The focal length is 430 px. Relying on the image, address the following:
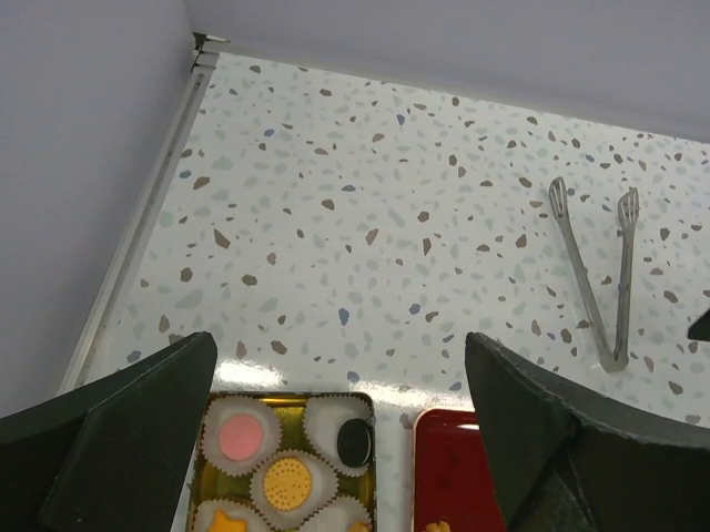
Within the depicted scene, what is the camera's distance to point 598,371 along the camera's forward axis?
53.2 centimetres

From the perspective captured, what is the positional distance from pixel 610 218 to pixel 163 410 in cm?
67.9

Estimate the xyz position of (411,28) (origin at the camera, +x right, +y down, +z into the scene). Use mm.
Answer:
(73, -359, 639)

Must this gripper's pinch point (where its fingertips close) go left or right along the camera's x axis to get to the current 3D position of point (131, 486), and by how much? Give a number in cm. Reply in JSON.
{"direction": "left", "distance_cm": 4.1}

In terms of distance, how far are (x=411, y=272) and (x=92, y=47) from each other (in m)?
0.442

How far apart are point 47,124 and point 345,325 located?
37.0 cm

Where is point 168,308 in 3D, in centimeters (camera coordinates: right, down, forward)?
(-22.6, 4.6, 50.1)

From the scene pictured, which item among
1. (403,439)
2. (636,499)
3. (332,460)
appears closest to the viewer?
(636,499)

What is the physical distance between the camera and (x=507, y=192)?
0.629 metres

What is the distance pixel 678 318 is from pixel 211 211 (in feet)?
2.095

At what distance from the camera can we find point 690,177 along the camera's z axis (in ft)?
2.246

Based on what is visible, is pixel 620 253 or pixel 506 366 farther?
pixel 620 253

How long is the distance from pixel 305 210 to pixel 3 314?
1.109ft

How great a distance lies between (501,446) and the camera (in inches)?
4.44

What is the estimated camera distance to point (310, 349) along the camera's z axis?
50.2 cm

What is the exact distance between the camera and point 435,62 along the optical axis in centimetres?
68.6

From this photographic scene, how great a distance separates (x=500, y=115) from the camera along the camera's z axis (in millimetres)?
691

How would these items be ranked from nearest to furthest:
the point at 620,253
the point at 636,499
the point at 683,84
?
the point at 636,499 < the point at 620,253 < the point at 683,84

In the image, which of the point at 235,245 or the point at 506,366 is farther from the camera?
the point at 235,245

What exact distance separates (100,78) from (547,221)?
0.597 meters

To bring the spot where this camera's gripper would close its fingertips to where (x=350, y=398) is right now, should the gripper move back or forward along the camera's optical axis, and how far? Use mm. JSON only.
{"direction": "forward", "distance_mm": 306}

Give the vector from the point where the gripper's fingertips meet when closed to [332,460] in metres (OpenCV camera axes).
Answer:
(-0.022, 0.169, 0.288)

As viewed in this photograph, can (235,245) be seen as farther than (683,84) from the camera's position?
No

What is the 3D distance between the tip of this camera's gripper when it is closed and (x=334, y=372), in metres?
0.359

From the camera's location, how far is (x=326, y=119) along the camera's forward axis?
64.5 centimetres

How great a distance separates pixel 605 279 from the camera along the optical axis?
0.588 m

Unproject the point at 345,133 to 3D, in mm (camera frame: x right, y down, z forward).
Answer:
(-24, -201, 638)
